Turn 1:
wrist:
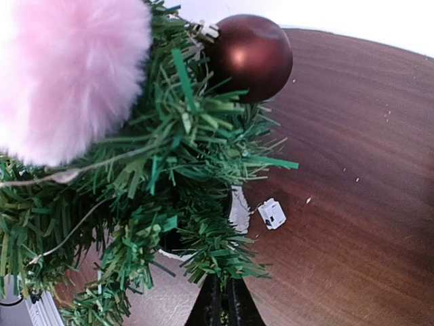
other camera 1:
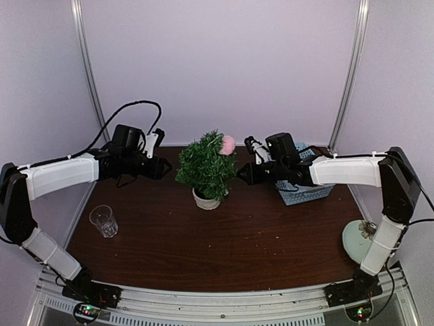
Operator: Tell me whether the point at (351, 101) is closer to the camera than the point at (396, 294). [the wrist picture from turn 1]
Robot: no
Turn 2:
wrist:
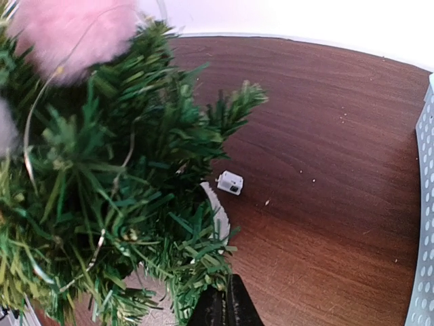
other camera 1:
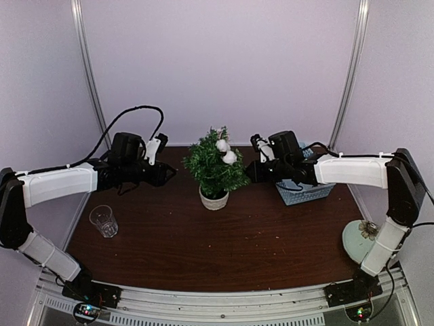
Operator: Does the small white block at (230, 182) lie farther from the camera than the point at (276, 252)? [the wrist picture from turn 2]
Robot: yes
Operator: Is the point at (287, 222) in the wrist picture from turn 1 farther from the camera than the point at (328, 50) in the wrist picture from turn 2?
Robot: no
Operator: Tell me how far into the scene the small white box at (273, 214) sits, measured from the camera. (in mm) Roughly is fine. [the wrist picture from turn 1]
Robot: roughly 234 mm
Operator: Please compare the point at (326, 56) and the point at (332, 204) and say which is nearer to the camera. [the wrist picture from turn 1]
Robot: the point at (332, 204)
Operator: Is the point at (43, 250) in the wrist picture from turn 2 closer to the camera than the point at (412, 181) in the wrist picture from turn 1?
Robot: yes
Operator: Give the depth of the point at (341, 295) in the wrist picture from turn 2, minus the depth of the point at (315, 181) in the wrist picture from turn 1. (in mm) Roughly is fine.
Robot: -57 mm
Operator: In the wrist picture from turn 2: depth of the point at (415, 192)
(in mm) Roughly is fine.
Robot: roughly 191 mm
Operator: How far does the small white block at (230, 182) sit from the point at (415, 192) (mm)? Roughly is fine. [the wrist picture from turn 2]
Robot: roughly 220 mm
